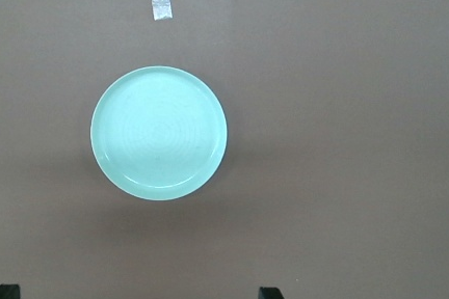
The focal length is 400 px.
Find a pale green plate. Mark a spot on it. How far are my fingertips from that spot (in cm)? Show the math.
Where the fingertips would meet: at (141, 295), depth ~ 16.4 cm
Pale green plate: at (159, 129), depth ~ 56.1 cm
Ahead = object depth - fingertip depth = 56.1 - 16.4 = 39.7 cm
Right of the fingertips ~ 0.1 cm
Down from the fingertips ~ -8.2 cm
Straight-line distance = sqrt(ahead**2 + right**2 + down**2) = sqrt(39.7**2 + 0.1**2 + (-8.2)**2) = 40.5 cm
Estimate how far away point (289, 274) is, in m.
0.600
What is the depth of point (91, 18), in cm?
53.5
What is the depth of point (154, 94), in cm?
55.2
